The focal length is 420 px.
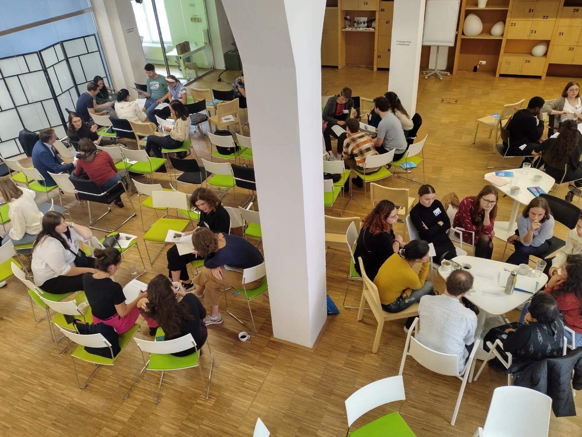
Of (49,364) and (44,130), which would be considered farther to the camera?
(44,130)

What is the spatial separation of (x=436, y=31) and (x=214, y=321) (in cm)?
934

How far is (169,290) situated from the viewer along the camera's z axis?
3.59 m

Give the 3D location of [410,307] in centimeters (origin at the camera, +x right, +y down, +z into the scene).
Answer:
(117, 87, 414)

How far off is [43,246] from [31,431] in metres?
1.77

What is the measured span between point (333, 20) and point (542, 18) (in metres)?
5.20

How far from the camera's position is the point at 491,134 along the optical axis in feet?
27.0

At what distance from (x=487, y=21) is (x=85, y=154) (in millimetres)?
10283

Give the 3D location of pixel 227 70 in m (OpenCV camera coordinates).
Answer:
(-1.93, -4.45, 12.83)

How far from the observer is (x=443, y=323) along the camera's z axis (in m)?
3.39

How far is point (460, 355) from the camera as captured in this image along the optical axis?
11.4ft

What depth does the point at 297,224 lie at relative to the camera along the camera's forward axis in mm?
3601

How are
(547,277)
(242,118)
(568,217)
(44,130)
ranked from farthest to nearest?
1. (242,118)
2. (44,130)
3. (568,217)
4. (547,277)

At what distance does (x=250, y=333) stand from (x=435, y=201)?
100 inches

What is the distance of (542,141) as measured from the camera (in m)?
6.91

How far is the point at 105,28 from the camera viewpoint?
9.77 m

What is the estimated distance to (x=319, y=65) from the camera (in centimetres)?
329

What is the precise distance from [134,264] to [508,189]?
4.94 m

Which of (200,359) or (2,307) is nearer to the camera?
(200,359)

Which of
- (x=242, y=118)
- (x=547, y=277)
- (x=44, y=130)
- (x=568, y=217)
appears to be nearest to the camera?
(x=547, y=277)

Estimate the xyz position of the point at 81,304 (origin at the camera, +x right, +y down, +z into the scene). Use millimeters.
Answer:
(-2197, 899, 4465)

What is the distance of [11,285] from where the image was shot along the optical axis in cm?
564

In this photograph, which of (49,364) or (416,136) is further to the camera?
(416,136)
